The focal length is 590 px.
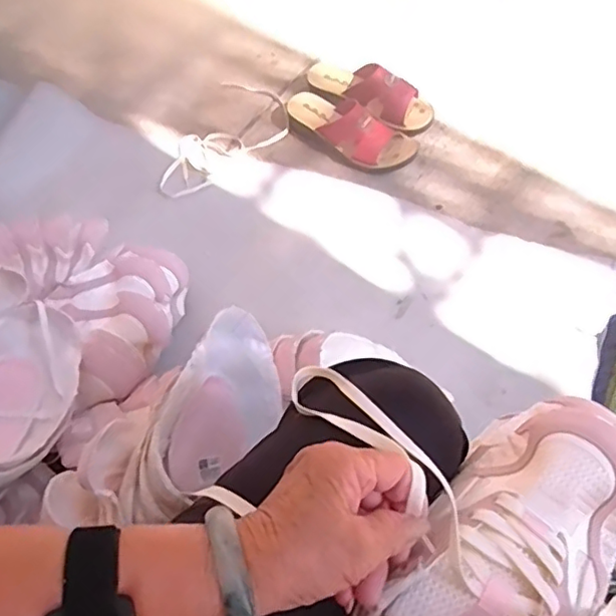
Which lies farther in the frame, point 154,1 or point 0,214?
point 154,1

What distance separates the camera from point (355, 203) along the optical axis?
91.1 centimetres

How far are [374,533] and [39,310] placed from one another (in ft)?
1.61

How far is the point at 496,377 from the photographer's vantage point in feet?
2.54

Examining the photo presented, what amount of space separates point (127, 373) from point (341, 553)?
1.589ft

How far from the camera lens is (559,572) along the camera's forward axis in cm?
32.0

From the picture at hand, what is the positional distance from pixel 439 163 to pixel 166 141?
452mm

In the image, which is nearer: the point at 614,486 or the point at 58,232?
the point at 614,486

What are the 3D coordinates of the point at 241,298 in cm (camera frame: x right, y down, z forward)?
(-9.7, -1.4, 86.4)

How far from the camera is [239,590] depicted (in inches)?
9.97

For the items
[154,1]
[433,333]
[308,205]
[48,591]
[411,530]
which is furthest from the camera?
[154,1]

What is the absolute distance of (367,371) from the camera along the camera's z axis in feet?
1.33

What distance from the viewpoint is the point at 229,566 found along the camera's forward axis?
258mm

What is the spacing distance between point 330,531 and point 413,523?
0.208 ft

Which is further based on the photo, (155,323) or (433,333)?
(433,333)

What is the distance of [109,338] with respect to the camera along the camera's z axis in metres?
0.69

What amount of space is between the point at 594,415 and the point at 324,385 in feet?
0.56

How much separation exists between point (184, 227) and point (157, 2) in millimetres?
493

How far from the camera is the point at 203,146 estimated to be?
98.4 centimetres

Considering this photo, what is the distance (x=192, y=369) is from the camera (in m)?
0.54

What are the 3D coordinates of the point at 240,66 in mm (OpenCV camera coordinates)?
(-120, -426, 1050)

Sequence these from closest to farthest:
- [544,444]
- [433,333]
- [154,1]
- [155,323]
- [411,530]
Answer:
[411,530] < [544,444] < [155,323] < [433,333] < [154,1]

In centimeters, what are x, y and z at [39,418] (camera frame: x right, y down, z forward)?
(-28.5, 11.8, 63.1)
